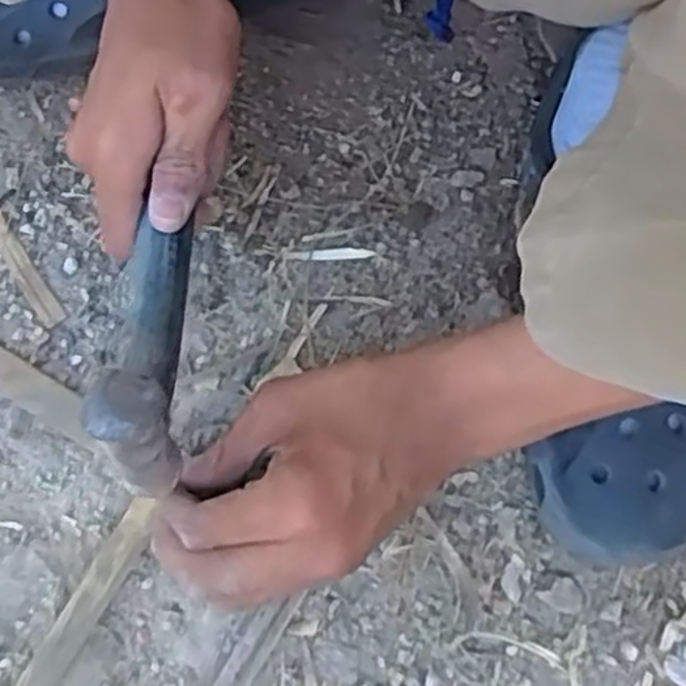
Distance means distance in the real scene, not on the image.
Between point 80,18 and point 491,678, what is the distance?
392 millimetres

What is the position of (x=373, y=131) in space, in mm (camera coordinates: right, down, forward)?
(17, -120, 491)

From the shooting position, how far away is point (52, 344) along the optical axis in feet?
1.50

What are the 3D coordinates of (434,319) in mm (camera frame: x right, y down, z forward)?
(48, -14, 480)

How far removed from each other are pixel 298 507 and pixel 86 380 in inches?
6.09

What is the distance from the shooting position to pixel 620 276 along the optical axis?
0.926 feet

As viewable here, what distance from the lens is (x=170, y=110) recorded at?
0.37 metres

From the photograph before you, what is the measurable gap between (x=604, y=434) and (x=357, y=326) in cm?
13.3

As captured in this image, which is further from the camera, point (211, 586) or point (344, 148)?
point (344, 148)

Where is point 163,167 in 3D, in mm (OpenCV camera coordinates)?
(-80, -78, 383)

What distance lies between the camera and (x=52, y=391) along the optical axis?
44.1 cm

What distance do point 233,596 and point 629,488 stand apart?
0.592 feet

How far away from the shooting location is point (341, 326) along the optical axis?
47.6 centimetres

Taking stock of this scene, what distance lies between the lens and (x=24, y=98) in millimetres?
487

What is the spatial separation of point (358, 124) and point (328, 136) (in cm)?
1.9

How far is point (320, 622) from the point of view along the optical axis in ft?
1.44

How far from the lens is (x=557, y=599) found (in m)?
0.45

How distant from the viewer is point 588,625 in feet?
1.49

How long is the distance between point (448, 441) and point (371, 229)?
138mm

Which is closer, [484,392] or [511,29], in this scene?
[484,392]

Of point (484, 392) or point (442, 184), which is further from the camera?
point (442, 184)
